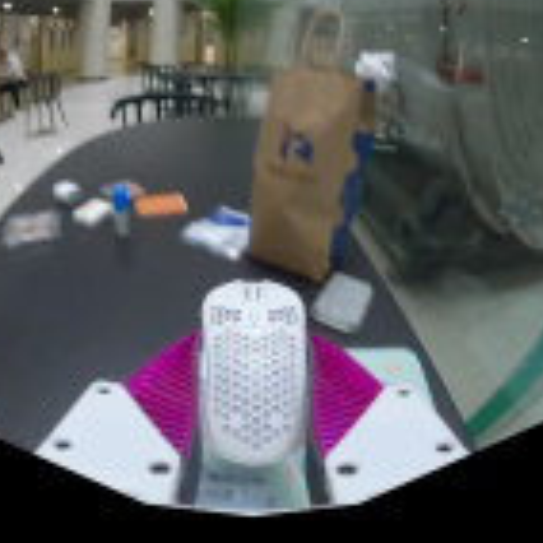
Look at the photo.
In this picture, how far from the camera is the spot at (x=319, y=196)? No need to be exact. Roughly 417 mm
Which is closer to where the photo was taken from, the spot at (x=300, y=147) or the spot at (x=365, y=89)? The spot at (x=365, y=89)
Which is further off, the spot at (x=124, y=346) or the spot at (x=24, y=86)? The spot at (x=24, y=86)
What's the camera's distance to the spot at (x=28, y=330)? No need to be exact. Roughly 326 mm
Can you tell if the spot at (x=445, y=24) is more than 400 mm away from the camera? Yes
Please estimate how far the spot at (x=24, y=86) lies from the spot at (x=28, y=330). No need to be exact. Roughly 5652 mm
